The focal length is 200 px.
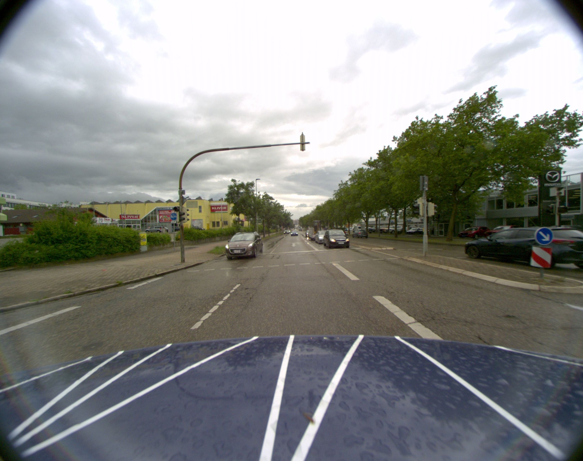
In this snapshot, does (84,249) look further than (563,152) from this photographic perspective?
No

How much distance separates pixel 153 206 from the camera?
228 feet

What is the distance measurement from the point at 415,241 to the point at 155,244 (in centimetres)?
2623

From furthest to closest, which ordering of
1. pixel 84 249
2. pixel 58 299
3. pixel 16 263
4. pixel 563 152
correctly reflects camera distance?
pixel 563 152
pixel 84 249
pixel 16 263
pixel 58 299

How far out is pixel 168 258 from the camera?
13.1 m

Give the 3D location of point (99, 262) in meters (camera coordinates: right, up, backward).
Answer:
(-10.84, -1.68, -11.51)

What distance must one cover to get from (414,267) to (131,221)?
7840cm

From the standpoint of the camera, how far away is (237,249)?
11864mm

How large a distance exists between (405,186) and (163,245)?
71.3ft

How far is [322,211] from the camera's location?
72926 millimetres

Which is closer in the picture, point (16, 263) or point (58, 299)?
point (58, 299)

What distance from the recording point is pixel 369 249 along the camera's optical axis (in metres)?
14.1

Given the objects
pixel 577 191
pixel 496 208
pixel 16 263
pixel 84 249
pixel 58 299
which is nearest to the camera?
pixel 58 299

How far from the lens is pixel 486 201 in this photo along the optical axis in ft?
102

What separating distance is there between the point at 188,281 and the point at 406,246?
17.3 metres

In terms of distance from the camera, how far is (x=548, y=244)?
4.95m

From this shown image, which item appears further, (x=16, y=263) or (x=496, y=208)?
(x=496, y=208)

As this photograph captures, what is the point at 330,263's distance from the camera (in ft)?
32.5

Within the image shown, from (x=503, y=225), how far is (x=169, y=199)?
83.9 m

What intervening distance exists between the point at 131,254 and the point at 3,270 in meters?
5.67

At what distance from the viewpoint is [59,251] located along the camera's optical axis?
1005 centimetres

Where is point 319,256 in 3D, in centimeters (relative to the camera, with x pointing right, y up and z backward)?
(164, -144, -1257)

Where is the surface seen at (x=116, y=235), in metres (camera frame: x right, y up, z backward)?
(-11.12, -0.19, -12.93)
